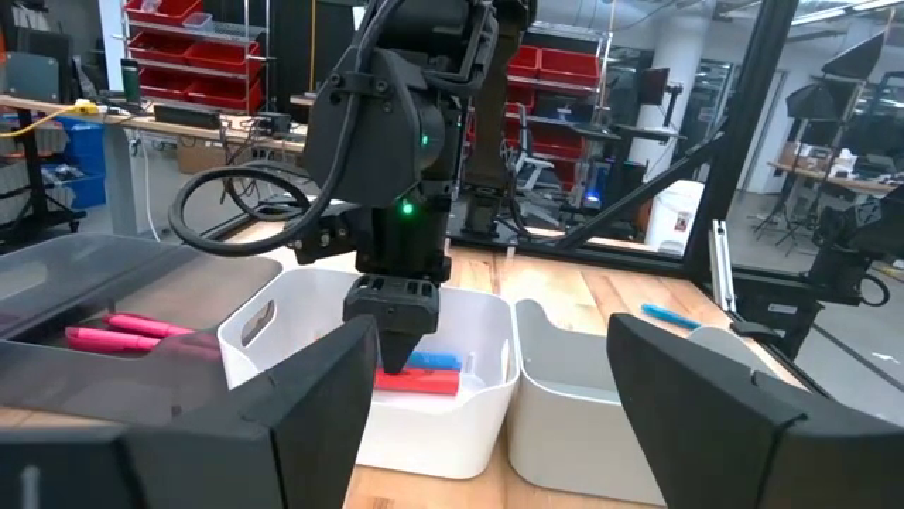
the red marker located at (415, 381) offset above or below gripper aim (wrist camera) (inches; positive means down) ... 6.7
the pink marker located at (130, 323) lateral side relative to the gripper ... left
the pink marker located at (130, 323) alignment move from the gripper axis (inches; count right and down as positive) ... [-11.6, 5.2]
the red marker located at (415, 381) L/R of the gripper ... left
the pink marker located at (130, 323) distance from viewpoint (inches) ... 15.5
